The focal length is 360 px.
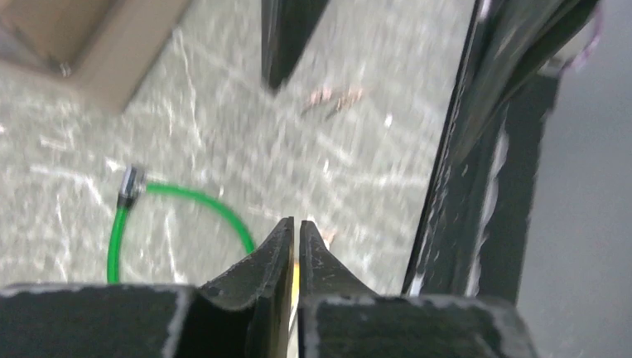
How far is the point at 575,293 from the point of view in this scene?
1.338 feet

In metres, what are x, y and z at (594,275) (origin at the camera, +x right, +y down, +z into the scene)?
(0.325, 0.113, 0.413)

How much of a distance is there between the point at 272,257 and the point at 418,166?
1.308 ft

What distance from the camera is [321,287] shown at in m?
0.079

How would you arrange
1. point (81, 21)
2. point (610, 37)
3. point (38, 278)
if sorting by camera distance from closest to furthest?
point (81, 21), point (38, 278), point (610, 37)

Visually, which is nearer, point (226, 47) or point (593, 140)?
point (593, 140)

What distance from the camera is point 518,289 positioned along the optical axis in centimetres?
41.2

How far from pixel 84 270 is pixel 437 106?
1.691 ft

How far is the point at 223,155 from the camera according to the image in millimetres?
490

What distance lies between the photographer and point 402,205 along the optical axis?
0.455 m

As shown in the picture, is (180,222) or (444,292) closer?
(444,292)

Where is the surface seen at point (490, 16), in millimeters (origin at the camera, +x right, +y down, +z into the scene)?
(262, -243, 538)

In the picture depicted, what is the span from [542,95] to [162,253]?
0.548 metres

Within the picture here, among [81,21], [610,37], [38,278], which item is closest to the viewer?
[81,21]

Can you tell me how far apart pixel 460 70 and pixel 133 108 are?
1.563 ft

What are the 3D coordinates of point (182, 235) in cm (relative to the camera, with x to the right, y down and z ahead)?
(-17.2, 7.3, 45.7)

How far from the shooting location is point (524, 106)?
0.484m

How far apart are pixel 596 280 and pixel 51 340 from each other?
1.730ft

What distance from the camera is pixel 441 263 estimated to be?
42.9cm

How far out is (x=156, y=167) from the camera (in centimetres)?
48.9

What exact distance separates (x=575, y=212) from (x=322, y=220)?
31.1cm

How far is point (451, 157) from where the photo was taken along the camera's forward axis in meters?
0.471

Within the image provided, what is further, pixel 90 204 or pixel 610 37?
pixel 610 37
